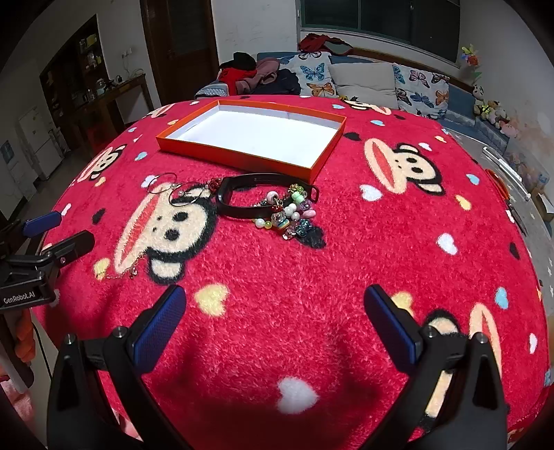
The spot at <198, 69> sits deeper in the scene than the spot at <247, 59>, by 0.52 meters.
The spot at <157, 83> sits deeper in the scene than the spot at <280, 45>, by 0.36 meters.
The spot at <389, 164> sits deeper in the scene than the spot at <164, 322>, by 0.21 meters.
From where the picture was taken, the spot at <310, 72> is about 1.40 meters away.
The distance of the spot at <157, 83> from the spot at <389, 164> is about 2.74 meters.
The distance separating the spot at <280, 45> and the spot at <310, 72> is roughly 0.51 meters.
